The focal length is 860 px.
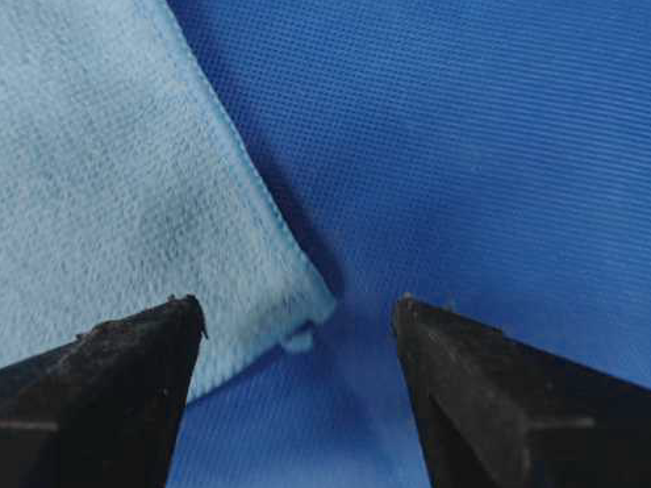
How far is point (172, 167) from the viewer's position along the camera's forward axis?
0.188 meters

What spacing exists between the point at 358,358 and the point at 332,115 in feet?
0.180

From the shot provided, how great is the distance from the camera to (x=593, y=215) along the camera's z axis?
19.4 centimetres

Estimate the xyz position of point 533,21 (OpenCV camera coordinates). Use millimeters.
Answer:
(48, -51, 199)

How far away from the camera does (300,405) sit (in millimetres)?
183

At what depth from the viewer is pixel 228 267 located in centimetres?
18.5

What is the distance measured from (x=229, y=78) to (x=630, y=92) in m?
0.091

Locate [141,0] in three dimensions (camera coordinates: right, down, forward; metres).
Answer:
(-0.041, -0.054, 0.193)

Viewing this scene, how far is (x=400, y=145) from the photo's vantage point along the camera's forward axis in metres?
0.194

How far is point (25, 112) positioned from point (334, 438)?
0.098 meters

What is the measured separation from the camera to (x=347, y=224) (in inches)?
7.48

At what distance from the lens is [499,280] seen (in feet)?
0.623

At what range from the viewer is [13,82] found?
189 mm

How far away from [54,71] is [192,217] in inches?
1.77

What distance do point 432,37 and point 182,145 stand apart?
0.062 meters

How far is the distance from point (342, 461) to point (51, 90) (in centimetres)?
10.3

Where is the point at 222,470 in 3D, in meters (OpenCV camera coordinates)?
(-0.022, 0.048, 0.180)

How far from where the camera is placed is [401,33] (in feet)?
0.648
